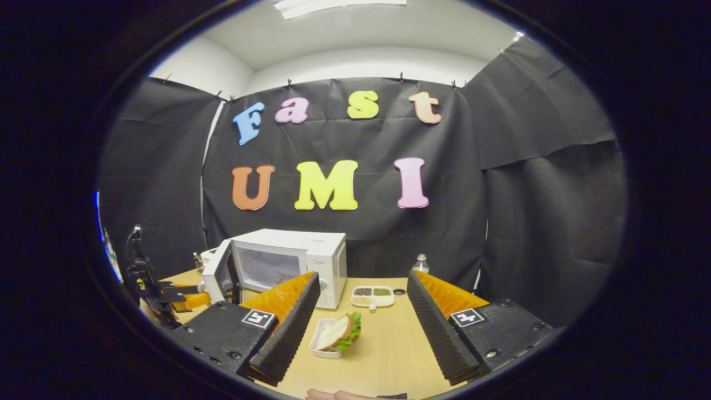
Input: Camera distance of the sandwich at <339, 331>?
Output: Approximately 10.7 in.
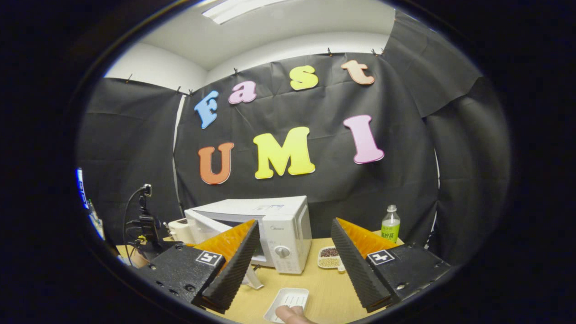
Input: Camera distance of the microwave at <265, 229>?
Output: Approximately 13.7 in.
